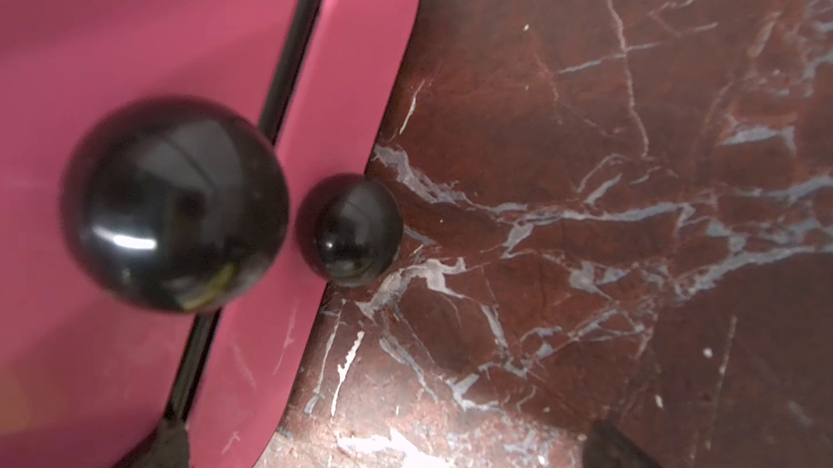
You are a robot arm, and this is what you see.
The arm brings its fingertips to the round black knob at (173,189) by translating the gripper 3.2 cm left, 6.4 cm up and 0.9 cm back.
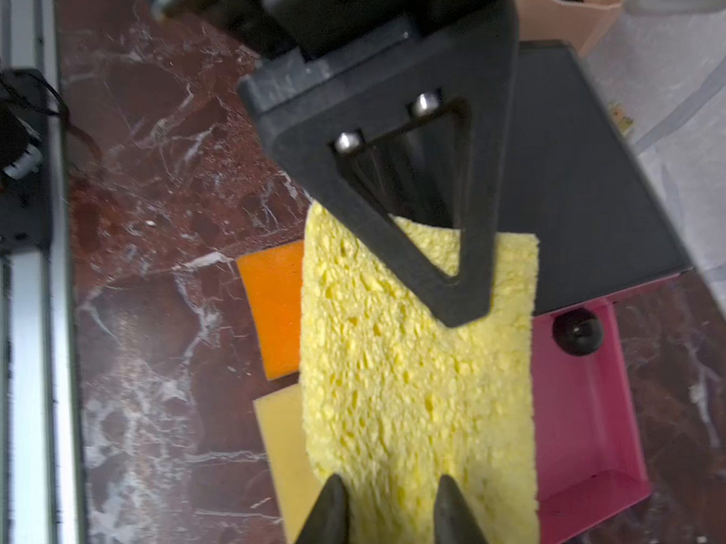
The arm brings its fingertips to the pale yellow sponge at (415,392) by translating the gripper 0.7 cm right, 1.5 cm up and 1.8 cm forward.
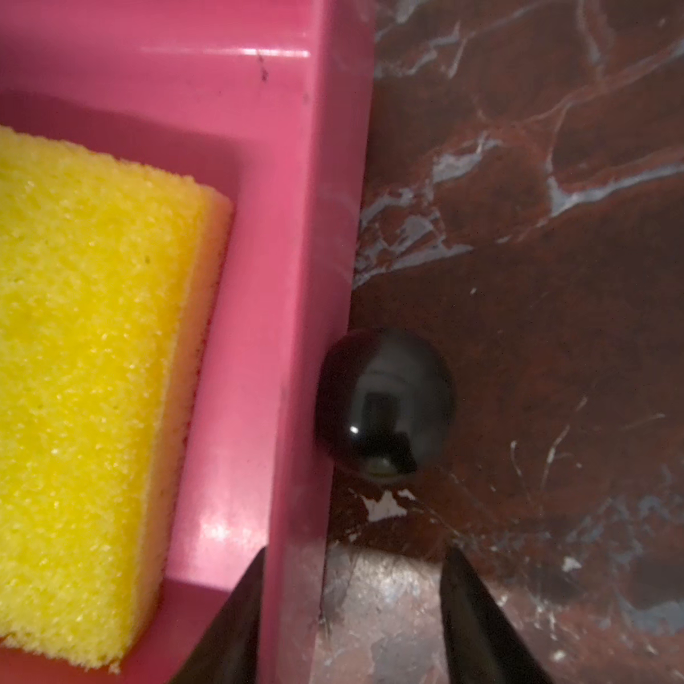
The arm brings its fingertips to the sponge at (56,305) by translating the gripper 8.3 cm left, 5.0 cm up and 3.5 cm forward.
